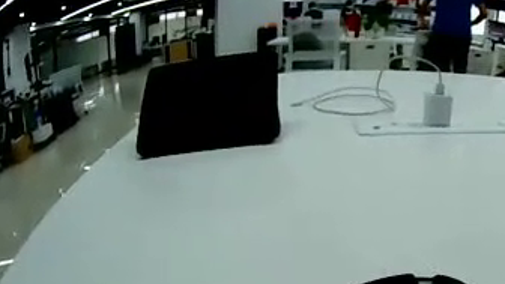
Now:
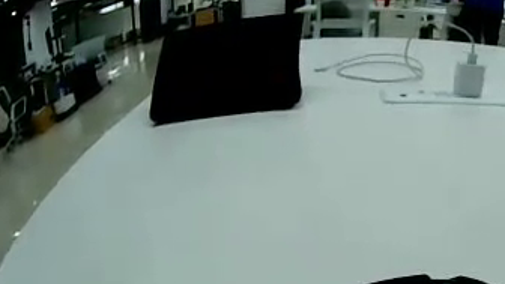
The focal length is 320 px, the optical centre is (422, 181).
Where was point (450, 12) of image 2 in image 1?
[418, 41]
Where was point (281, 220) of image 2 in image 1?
[272, 246]
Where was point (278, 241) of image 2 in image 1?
[270, 265]
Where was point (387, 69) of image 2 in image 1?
[359, 102]
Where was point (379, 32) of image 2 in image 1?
[350, 63]
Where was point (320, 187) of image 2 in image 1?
[305, 215]
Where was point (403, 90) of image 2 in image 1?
[376, 123]
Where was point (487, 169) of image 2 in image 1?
[459, 192]
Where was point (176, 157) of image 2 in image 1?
[165, 189]
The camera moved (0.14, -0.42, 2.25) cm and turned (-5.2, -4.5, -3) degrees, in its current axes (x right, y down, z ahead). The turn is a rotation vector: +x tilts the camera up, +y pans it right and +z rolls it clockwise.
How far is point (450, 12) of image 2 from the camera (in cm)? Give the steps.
Same point in image 1: (418, 41)
Lens distortion: too large to triangulate
Depth: about 301.4 cm
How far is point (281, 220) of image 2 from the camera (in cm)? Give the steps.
Same point in image 1: (272, 246)
Lens distortion: too large to triangulate
Depth: about 21.5 cm
